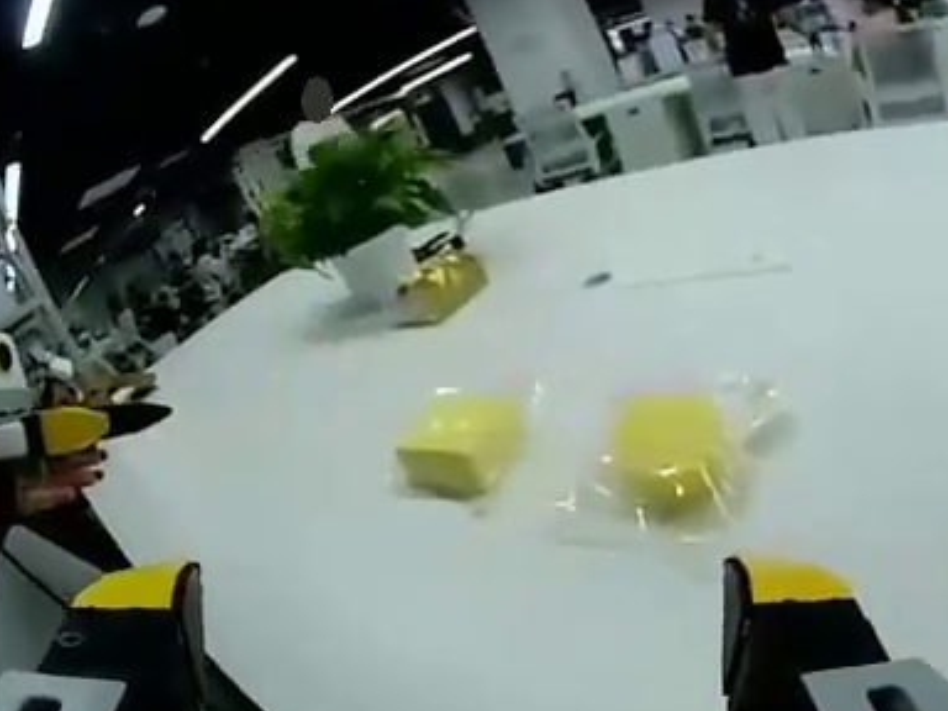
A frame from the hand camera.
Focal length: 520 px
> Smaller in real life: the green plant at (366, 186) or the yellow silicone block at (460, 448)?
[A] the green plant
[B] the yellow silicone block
[B]
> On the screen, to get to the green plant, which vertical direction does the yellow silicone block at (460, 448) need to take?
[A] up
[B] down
[A]
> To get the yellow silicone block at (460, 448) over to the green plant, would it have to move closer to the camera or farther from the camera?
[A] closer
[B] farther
[B]
